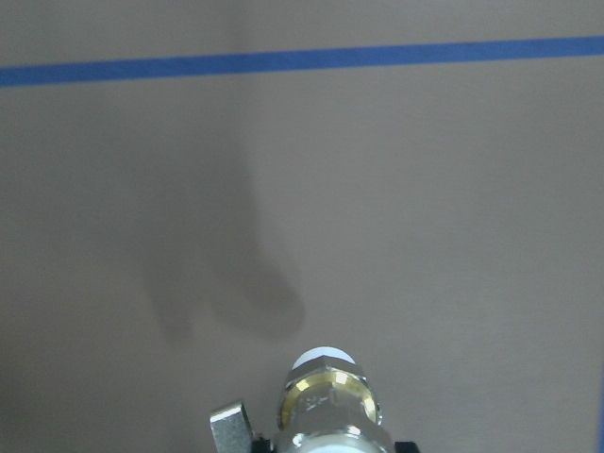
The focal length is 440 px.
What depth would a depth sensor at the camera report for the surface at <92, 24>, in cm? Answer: About 23.3 centimeters.
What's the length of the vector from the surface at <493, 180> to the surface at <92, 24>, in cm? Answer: Looks like 23.5 centimeters.
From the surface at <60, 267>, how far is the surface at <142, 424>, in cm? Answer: Just about 10.7 centimeters.
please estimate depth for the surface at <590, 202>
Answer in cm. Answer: Around 24.9 centimeters.
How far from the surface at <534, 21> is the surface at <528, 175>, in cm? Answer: Around 8.2 centimeters, point to point.
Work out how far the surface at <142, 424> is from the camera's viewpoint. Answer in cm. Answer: I'd say 26.7 centimeters.
